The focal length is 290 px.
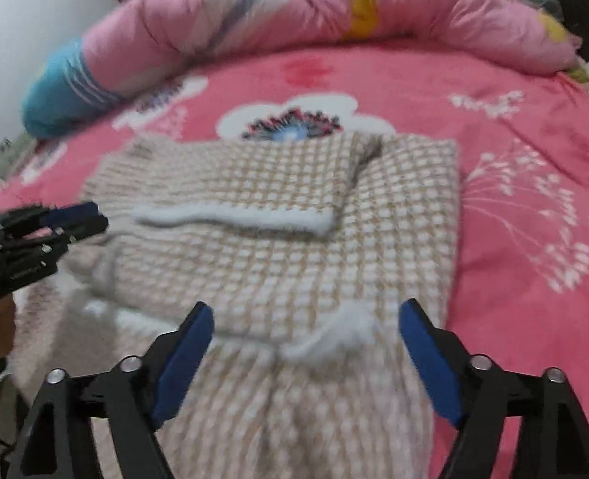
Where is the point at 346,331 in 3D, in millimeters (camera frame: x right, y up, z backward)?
(31, -55, -164)

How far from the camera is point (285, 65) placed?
0.481 metres

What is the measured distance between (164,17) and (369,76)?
1.544ft

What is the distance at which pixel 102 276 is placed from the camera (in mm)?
223

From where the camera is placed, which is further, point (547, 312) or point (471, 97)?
point (471, 97)

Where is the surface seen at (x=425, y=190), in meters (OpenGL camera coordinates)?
(0.098, 0.036, -0.197)

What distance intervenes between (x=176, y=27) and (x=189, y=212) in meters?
0.540

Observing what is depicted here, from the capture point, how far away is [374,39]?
1.607ft

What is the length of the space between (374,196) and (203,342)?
16.3 centimetres

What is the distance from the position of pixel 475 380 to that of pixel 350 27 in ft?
2.031

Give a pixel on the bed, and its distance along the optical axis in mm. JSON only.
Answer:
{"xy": [523, 224], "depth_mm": 202}

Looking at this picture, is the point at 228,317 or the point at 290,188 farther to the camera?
the point at 290,188

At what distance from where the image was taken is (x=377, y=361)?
154 millimetres

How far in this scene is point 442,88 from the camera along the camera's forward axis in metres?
0.351

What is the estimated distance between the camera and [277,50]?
21.29 inches

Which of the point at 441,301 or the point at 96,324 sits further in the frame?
the point at 96,324

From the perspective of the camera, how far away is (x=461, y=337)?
0.171m

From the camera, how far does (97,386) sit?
0.060 metres
